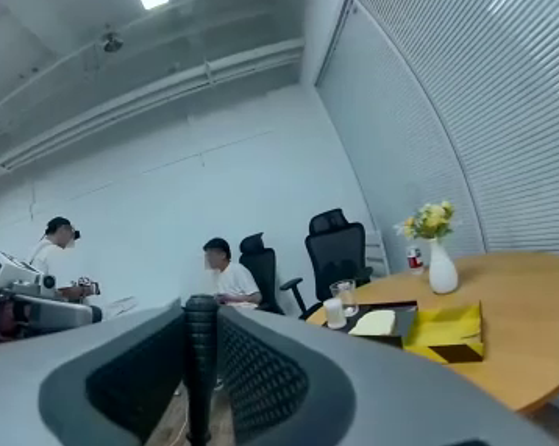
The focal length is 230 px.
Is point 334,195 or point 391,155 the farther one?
point 334,195

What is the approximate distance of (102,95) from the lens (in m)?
1.97

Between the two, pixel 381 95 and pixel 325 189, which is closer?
pixel 381 95

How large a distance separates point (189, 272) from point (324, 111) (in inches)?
83.59

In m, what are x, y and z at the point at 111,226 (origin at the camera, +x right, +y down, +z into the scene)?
(-1.812, 0.087, 2.148)

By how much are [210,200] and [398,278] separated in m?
1.79

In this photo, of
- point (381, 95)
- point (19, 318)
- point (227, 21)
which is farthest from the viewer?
point (227, 21)

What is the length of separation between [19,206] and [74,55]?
7.909 ft

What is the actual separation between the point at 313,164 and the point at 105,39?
2233 mm

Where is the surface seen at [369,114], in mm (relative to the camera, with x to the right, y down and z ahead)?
(706, -782, 1693)

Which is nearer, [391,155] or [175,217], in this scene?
[391,155]

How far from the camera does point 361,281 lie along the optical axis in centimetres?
149.6

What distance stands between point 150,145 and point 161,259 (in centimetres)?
130.1

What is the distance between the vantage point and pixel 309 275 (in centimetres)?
235.3

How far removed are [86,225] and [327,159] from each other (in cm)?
280.0

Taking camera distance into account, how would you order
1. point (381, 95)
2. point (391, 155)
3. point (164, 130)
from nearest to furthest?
point (381, 95), point (391, 155), point (164, 130)

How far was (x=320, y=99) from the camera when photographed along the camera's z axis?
2.29 m

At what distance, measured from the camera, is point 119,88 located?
2.01m

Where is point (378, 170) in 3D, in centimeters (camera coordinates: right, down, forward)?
(79.7, -39.4, 187.7)

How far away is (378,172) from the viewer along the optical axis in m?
1.88

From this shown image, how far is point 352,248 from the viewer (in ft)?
6.25

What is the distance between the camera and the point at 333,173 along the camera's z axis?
245.2cm

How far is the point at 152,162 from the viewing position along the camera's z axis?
226.1cm
